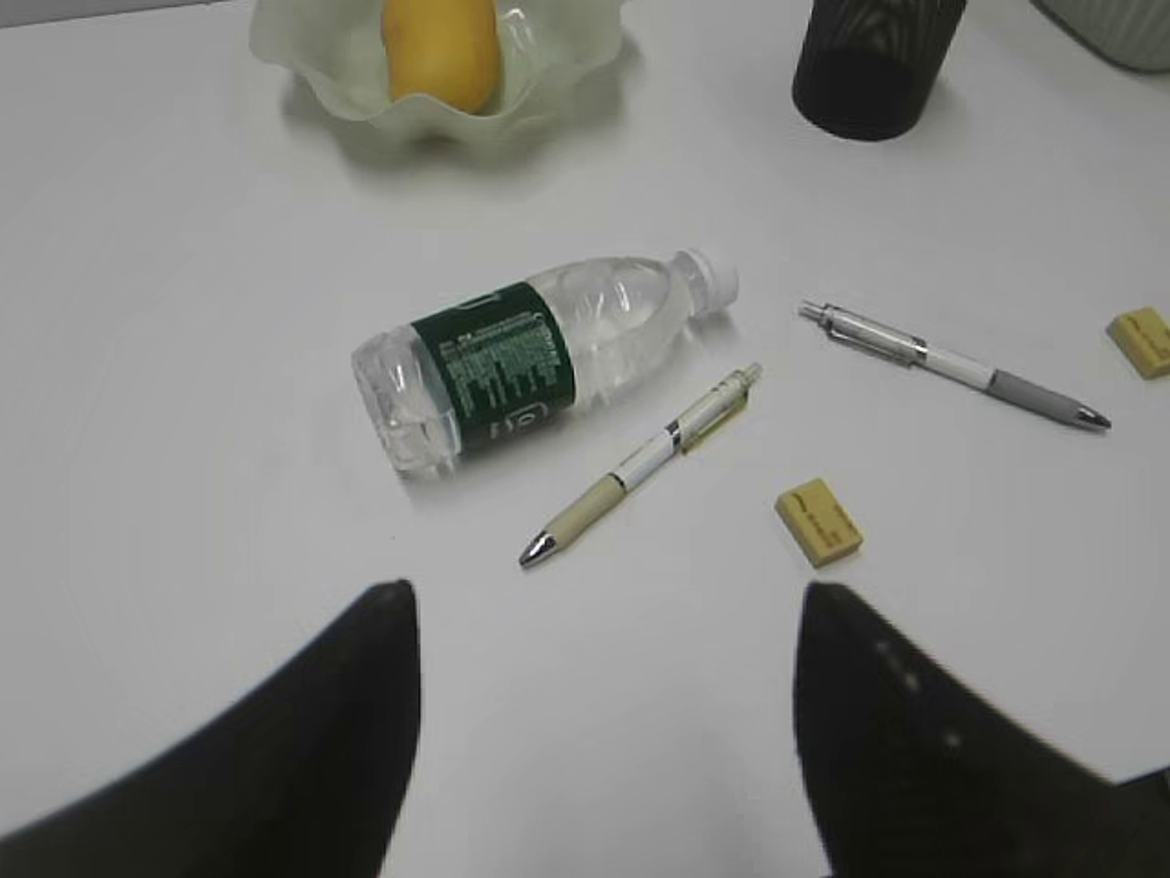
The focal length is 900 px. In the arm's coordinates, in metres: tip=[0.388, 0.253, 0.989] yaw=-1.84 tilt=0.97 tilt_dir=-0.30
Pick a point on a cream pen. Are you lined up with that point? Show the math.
Cream pen: at (640, 467)
Going straight down, the gripper lands: below the image
Offset right in the image ≈ 0.029 m
Offset up in the image ≈ 0.158 m
Image right, in the arm's axes = (cos(yaw), sin(yaw)) = (cos(-1.84), sin(-1.84)) = (-0.266, -0.964)
Image up, in the arm's axes = (-sin(yaw), cos(yaw)) = (0.964, -0.266)
Move = offset right × image right + offset up × image up = 0.029 × (-0.266, -0.964) + 0.158 × (0.964, -0.266) = (0.145, -0.070) m
Target = tip + move = (0.388, 0.253) + (0.145, -0.070) = (0.533, 0.183) m
Distance to move = √(0.145² + (-0.070)²) = 0.161 m
Lined up (within 0.02 m)? 0.161 ≥ 0.02, so no
